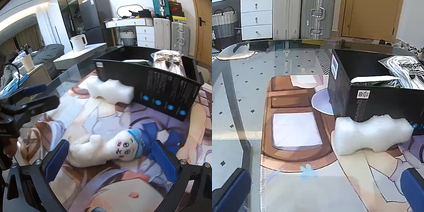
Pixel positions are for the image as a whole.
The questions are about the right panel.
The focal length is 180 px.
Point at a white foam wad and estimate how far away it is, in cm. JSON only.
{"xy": [371, 135], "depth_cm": 18.3}
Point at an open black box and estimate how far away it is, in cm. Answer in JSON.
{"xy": [394, 101], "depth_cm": 18.9}
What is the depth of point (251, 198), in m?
0.143
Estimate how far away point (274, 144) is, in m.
0.200
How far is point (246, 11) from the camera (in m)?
1.505
